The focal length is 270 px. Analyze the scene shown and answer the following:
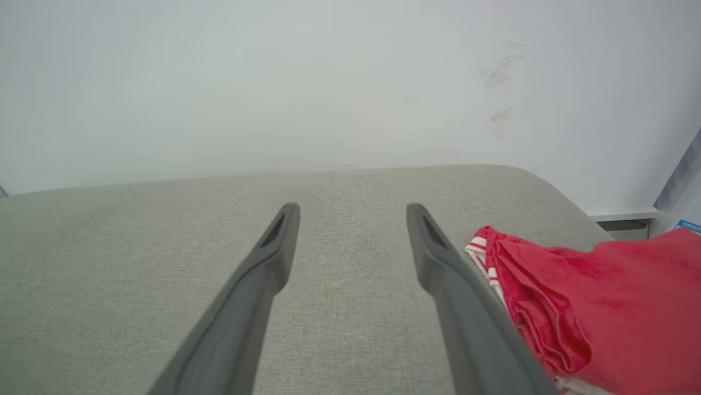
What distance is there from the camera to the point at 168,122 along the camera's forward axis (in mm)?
621

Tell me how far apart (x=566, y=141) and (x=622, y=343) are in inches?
24.74

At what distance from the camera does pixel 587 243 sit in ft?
0.979

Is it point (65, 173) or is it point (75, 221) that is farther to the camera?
point (65, 173)

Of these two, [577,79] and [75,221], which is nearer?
[75,221]

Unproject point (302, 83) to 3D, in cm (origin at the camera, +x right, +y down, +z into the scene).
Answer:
(-10.3, -24.4, 56.8)

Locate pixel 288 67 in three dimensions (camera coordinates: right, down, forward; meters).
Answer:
(-0.128, -0.270, 0.552)

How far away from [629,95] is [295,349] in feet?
2.718

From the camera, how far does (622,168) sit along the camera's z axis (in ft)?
2.198

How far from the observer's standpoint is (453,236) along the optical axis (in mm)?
306

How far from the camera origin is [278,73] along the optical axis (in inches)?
21.98

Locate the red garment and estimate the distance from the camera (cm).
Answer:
(592, 308), 18.9 cm

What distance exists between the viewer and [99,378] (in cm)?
19.8

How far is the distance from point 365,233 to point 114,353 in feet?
0.829

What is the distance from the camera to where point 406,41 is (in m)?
0.523

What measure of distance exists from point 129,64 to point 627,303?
2.774 ft

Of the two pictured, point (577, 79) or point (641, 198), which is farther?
point (641, 198)

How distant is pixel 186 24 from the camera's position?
1.665ft
